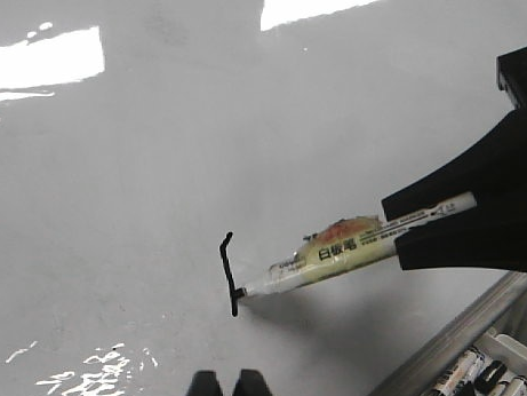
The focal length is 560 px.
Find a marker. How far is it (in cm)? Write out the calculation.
Position in the image: (354, 243)
Endpoints: (264, 273), (475, 200)
Apparent size = sqrt((475 - 264)^2 + (273 - 200)^2) = 223 px
True size: about 10.4 cm
Distance from the camera = focal length * true size / apparent size = 560 * 10.4 / 223 = 26.1 cm
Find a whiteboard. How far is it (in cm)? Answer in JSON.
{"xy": [49, 211], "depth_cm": 23.2}
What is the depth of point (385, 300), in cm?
34.5
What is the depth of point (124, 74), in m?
0.264
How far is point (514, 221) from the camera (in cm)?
22.6
